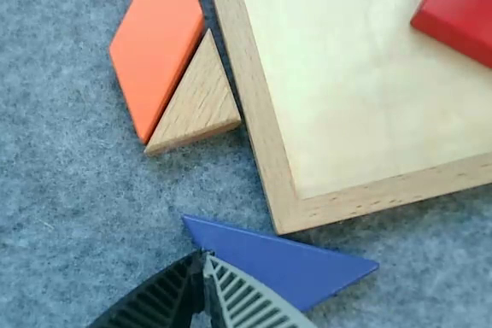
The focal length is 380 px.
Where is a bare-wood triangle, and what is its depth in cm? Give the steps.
Pixel: (197, 106)
Edges: (175, 90), (240, 124)
Apparent size = sqrt((240 - 175)**2 + (124 - 90)**2) = 73 px
Actual size ~ 2.5 cm
Depth = focal length * actual size / apparent size = 380 * 2.5 / 73 = 13.0 cm
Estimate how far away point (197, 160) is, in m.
0.14
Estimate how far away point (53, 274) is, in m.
0.13
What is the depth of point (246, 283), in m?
0.11
